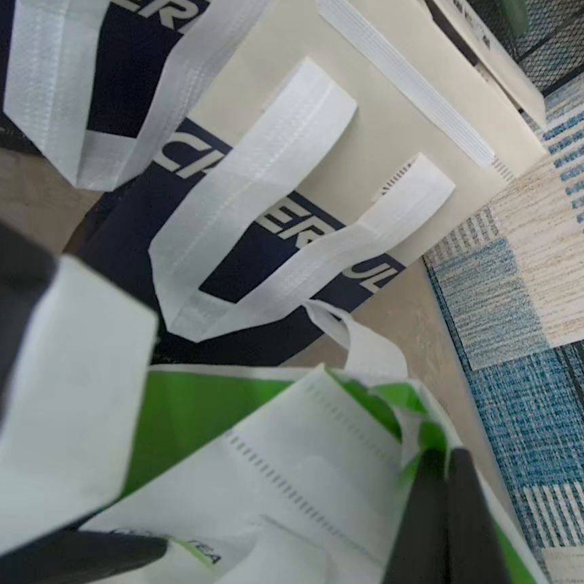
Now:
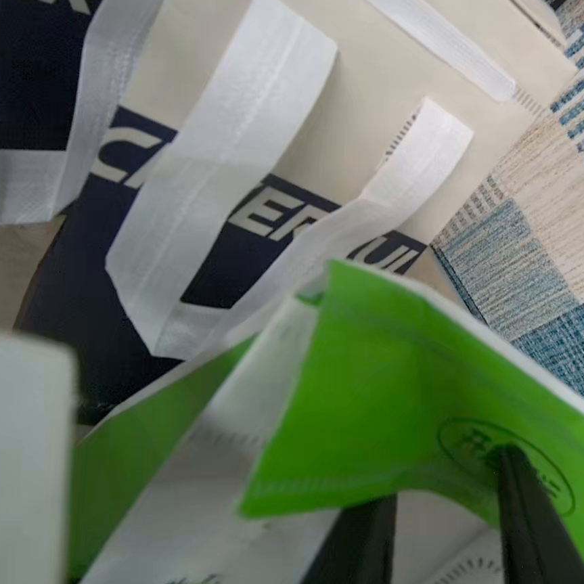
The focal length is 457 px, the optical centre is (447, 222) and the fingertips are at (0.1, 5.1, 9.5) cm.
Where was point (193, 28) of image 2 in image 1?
[254, 73]
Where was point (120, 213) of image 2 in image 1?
[170, 209]
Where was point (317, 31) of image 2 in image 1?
[344, 93]
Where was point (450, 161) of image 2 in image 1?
[434, 205]
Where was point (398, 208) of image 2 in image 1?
[387, 236]
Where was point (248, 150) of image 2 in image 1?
[277, 173]
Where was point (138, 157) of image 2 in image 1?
[192, 156]
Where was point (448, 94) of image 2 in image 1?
[439, 153]
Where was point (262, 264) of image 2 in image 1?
[269, 269]
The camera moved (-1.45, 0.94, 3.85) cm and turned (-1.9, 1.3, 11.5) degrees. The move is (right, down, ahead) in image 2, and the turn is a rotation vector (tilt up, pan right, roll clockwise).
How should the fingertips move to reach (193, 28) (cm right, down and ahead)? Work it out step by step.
Same point in image 1: (254, 73)
Lens distortion: small
Corrected for the turn = (254, 73) rotated by (1.9, -1.3, -11.5) degrees = (212, 98)
Parallax in y = 98 - 28 = 70 px
Pixels from centre = 98 - 222 = -124 px
Depth = (focal length * move down - pixels from centre * move ahead) / parallax = (457 * 0.94 - (-124) * 3.85) / 70 = (429.58 - (-477.4)) / 70 = 906.98 / 70 = 13.0 cm
Right of the camera ≈ -7.2 cm
Down from the camera ≈ -5.1 cm
Offset = (right, down, depth) - fingertips = (-7.2, -5.1, 13.0) - (0.1, 5.1, 9.5) = (-7.3, -10.2, 3.5) cm
Would the fingertips close on that exact spot? no
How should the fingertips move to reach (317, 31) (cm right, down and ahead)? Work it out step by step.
Same point in image 1: (344, 93)
Lens distortion: small
Corrected for the turn = (344, 93) rotated by (1.9, -1.3, -11.5) degrees = (307, 100)
Parallax in y = 100 - 31 = 69 px
Pixels from centre = 100 - 222 = -122 px
Depth = (focal length * move down - pixels from centre * move ahead) / parallax = (457 * 0.94 - (-122) * 3.85) / 69 = (429.58 - (-469.7)) / 69 = 899.28 / 69 = 13.0 cm
Right of the camera ≈ -3.7 cm
Down from the camera ≈ -5.1 cm
Offset = (right, down, depth) - fingertips = (-3.7, -5.1, 13.0) - (0.1, 5.1, 9.5) = (-3.8, -10.2, 3.5) cm
Would the fingertips close on that exact spot? no
